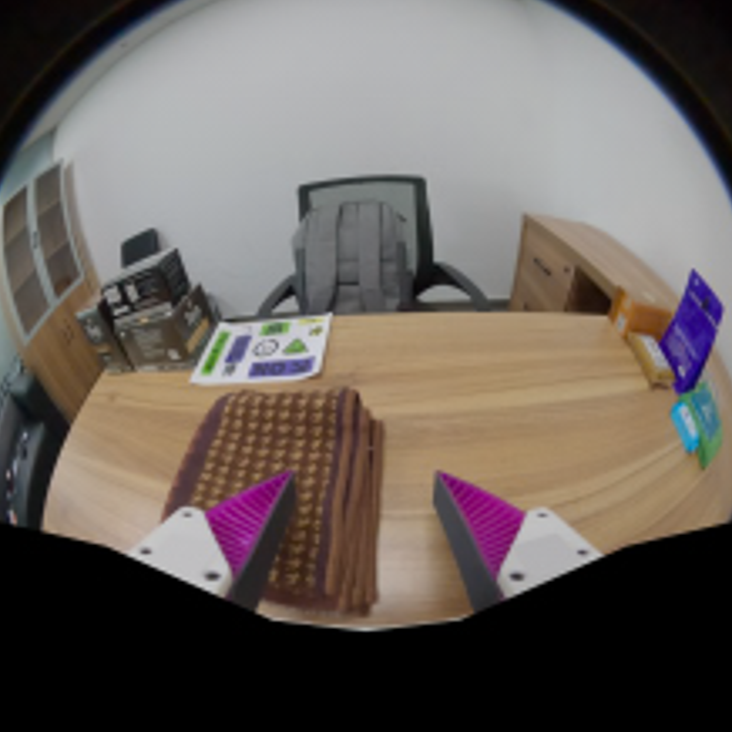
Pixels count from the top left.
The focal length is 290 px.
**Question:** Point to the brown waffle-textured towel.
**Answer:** (270, 441)

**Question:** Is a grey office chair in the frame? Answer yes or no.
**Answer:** yes

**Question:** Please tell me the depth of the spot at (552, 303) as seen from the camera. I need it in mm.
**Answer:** 853 millimeters

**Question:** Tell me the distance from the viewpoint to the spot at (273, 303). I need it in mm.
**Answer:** 757 millimeters

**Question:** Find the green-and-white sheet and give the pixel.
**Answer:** (263, 347)

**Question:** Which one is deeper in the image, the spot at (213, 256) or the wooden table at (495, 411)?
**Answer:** the spot at (213, 256)

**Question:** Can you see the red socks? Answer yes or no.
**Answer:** no

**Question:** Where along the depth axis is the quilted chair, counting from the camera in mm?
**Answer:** The camera can't see the quilted chair from here.

